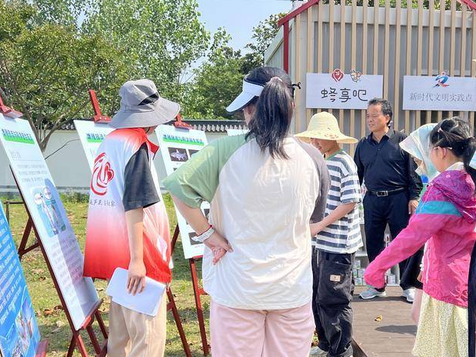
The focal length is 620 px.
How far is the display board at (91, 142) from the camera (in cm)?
433.2
